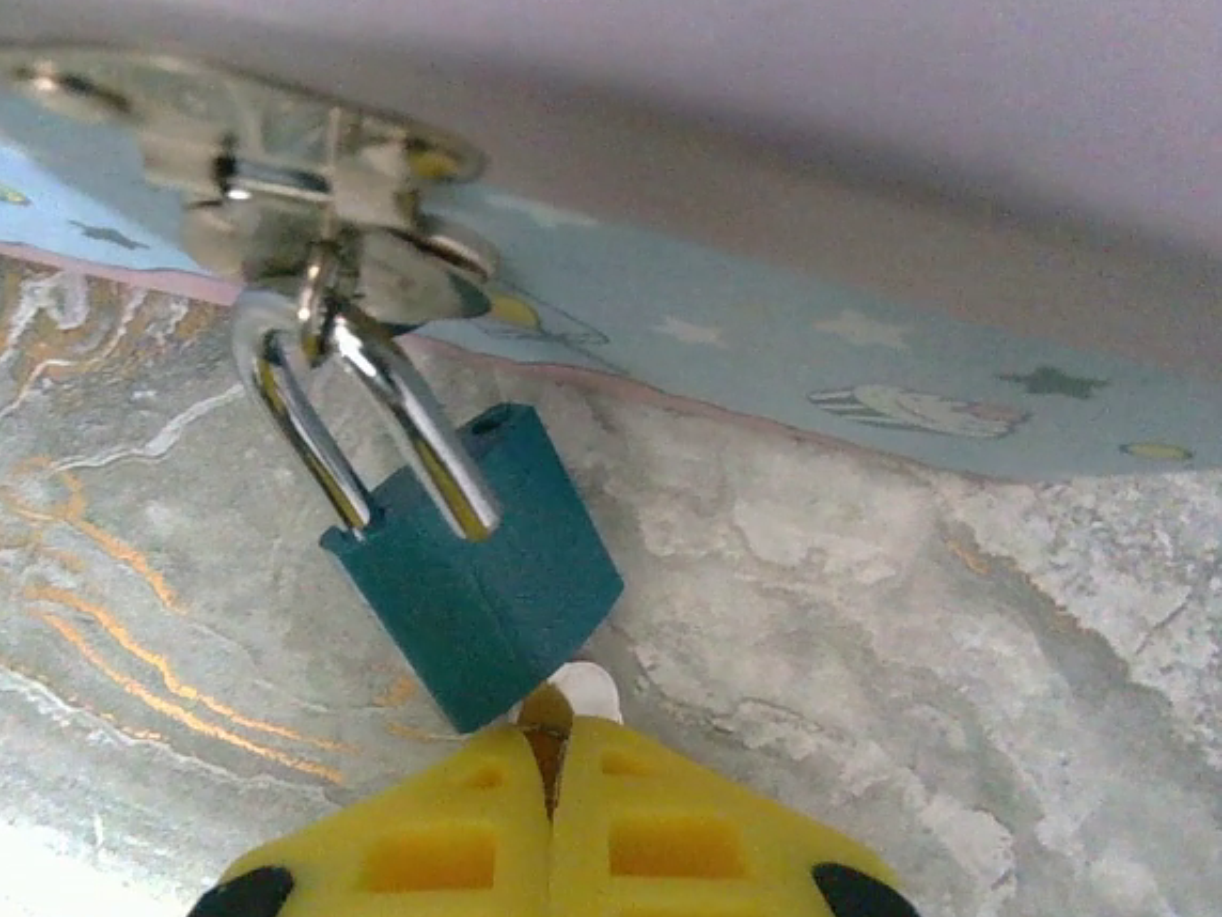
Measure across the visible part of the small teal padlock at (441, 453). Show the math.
Physical size ≈ 2.4 cm
Opposite edges: (320, 543), (510, 404)
Size in the image = √((510 − 320)² + (543 − 404)²) = 235 px
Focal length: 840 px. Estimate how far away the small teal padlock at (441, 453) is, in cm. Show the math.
Depth = focal length × physical size / size in the image = 840 × 2.4 / 235 = 8.6 cm
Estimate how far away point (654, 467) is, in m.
0.102
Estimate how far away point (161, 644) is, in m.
0.099
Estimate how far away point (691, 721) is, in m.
0.100
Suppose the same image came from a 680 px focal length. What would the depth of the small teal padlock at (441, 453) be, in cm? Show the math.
Depth = focal length × physical size / size in the image = 680 × 2.4 / 235 = 6.9 cm
